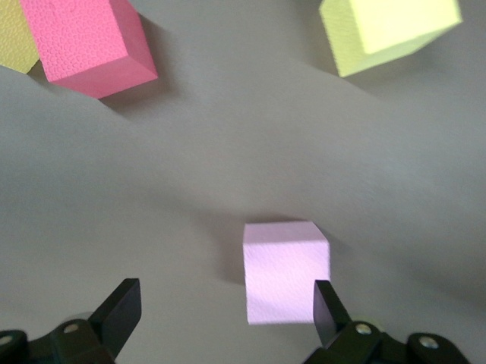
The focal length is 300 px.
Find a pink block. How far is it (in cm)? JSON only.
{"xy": [285, 254], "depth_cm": 20.3}
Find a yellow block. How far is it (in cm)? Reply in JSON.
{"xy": [372, 33], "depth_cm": 19.2}
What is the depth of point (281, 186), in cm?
26.4
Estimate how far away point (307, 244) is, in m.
0.20
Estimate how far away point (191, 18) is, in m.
0.25
